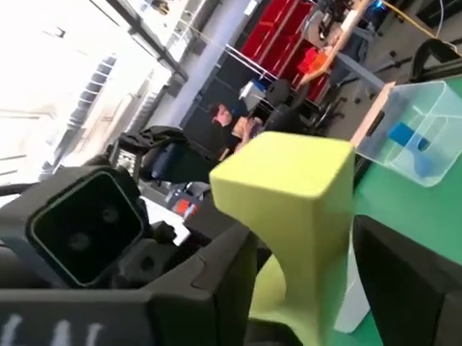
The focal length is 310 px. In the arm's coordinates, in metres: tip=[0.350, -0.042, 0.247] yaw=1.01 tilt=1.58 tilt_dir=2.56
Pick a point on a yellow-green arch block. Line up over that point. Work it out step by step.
Yellow-green arch block: pixel (282, 183)
Going straight down, the gripper lands: right of the picture
Gap right in the picture: about 0.019 m, ignoring height (the point only appears left of the landing spot because of the viewpoint)
Gap up in the picture: about -0.030 m
Picture right, in the arm's axes = (cos(yaw), sin(yaw)) = (cos(1.01), sin(1.01)) = (0.532, 0.847)
Picture up, in the arm's axes = (-sin(yaw), cos(yaw)) = (-0.847, 0.532)
Move = gap right * picture right + gap up * picture up = 0.019 * (0.532, 0.847) + (-0.030) * (-0.847, 0.532) = (0.036, 0.000) m
New position = tip + move = (0.350, -0.042) + (0.036, 0.000) = (0.386, -0.042) m
Length of the move = sqrt(0.036^2 + 0.000^2) = 0.036 m
Lined up already (within 0.02 m)? 0.036 >= 0.02, so no
